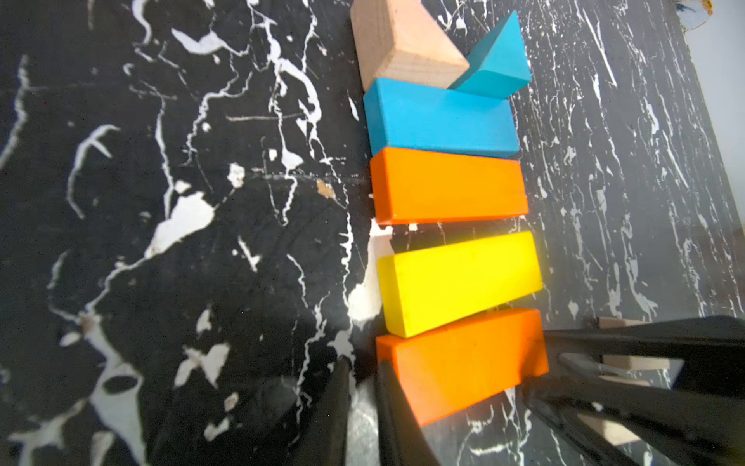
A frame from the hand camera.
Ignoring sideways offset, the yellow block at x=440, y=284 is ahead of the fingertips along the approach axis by 0.8 in.
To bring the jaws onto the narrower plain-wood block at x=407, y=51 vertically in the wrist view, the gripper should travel 3.9 in up.
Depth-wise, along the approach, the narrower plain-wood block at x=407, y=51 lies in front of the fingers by 2.2 in.
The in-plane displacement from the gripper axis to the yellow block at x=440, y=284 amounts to 1.2 in right and 0.9 in up.
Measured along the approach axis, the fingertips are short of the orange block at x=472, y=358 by 0.4 in.
